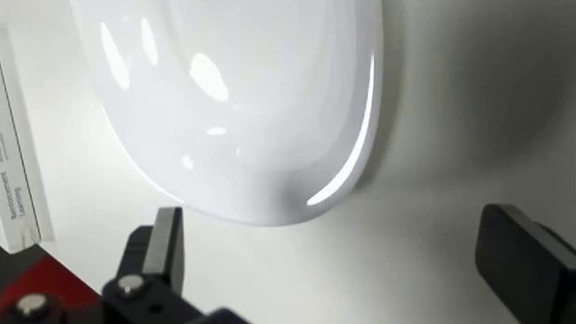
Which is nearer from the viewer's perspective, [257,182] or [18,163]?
[257,182]

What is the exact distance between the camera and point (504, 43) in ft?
0.663

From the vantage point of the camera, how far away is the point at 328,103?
0.783 feet

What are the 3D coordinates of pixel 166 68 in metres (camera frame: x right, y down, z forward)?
(-0.069, -0.053, 0.299)

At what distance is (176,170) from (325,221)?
0.086 m

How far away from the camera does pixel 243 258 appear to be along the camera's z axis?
13.77 inches

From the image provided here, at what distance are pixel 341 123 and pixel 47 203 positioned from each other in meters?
0.436

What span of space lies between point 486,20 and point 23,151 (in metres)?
0.494

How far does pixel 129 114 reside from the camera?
30.6 cm

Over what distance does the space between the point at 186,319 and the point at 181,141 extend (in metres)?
0.207

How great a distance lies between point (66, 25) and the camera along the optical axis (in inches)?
15.92

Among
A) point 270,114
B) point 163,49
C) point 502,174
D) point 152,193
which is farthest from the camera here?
point 152,193

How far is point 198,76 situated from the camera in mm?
293

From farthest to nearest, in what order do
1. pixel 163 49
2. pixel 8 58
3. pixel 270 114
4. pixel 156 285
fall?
pixel 8 58
pixel 163 49
pixel 270 114
pixel 156 285

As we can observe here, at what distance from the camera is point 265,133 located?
0.271 m

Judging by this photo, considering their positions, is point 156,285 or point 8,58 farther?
point 8,58

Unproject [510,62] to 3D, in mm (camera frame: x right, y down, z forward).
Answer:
(78, -35, 202)

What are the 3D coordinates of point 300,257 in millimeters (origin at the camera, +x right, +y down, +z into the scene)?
(7, 55, 313)

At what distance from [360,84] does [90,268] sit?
1.359ft

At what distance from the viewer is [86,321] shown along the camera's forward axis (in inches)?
4.50

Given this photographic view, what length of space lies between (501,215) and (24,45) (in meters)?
0.446

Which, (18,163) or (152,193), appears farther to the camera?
(18,163)

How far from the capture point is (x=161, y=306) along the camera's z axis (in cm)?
10.7
